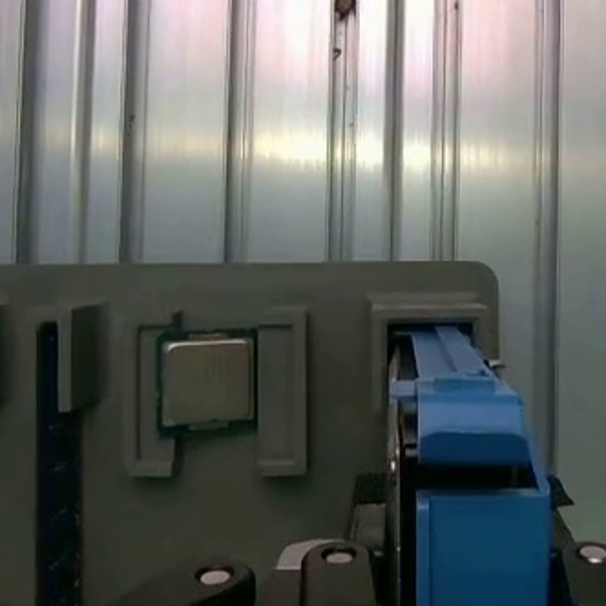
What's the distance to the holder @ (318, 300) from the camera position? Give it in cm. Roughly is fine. 27 centimeters
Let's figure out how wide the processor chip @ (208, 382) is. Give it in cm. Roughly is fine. 3 centimeters
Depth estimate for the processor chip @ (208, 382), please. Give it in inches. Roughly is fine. 10 inches
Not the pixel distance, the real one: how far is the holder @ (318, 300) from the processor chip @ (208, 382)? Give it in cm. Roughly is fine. 5 centimeters
